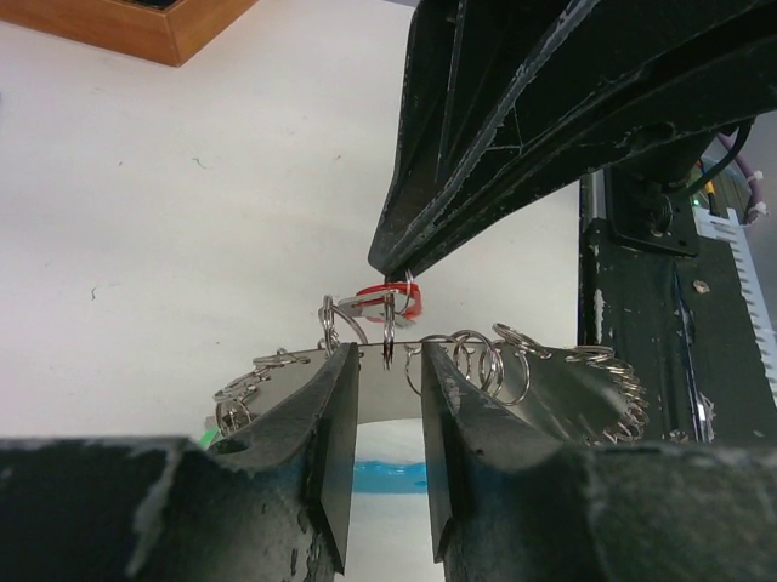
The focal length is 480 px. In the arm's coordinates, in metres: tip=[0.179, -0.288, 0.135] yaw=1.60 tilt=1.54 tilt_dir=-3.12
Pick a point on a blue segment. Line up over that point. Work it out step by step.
Blue segment: at (373, 475)
Spot straight below the gripper: (385, 378)
Error right in the picture ~ -0.001 m
Error up in the picture ~ -0.003 m
Picture right, in the arm's axes = (cos(yaw), sin(yaw)) = (cos(1.60), sin(1.60)) = (-0.029, 1.000)
Picture up, in the arm's axes = (-sin(yaw), cos(yaw)) = (-1.000, -0.029)
Move = error right * picture right + error up * picture up = -0.001 * (-0.029, 1.000) + (-0.003) * (-1.000, -0.029) = (0.003, -0.001) m
Goal = tip + move = (0.179, -0.288) + (0.003, -0.001) = (0.182, -0.289) m
Distance to move = sqrt(0.003**2 + (-0.001)**2) = 0.003 m
Lined up before moving (within 0.02 m)? 0.003 < 0.02, so yes
